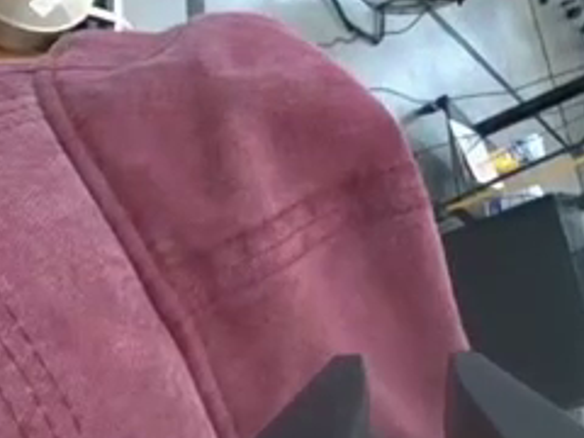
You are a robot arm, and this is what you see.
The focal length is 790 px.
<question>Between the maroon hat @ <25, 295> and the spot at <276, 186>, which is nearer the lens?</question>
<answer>maroon hat @ <25, 295></answer>
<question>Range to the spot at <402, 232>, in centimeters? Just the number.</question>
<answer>19.4</answer>
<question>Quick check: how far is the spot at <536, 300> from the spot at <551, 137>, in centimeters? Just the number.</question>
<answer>138.6</answer>
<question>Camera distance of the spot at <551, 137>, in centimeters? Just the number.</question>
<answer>337.7</answer>
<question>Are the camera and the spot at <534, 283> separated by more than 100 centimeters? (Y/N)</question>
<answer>Y</answer>
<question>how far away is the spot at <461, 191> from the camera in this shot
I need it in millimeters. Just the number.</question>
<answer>2957</answer>
